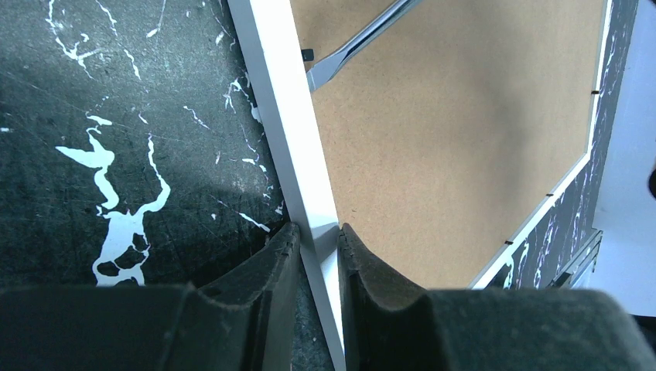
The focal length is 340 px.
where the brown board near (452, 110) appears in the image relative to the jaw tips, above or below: above
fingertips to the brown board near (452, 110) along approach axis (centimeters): 8
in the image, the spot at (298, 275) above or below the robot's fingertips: below
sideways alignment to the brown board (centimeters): 8 right
